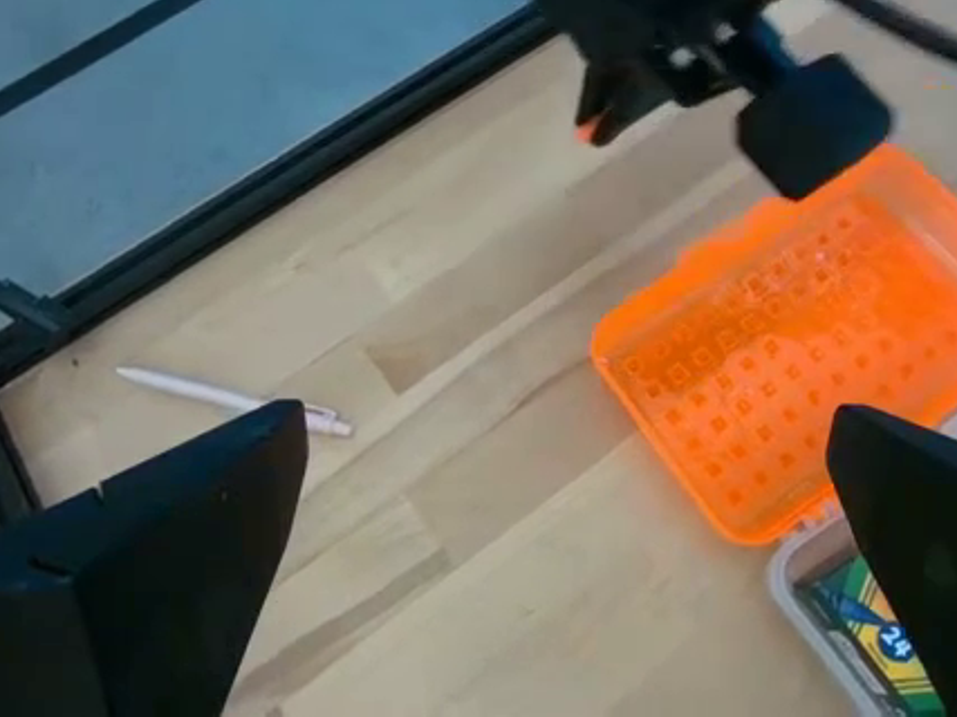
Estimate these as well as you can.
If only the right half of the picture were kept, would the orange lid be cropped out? no
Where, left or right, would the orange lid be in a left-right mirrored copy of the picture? left
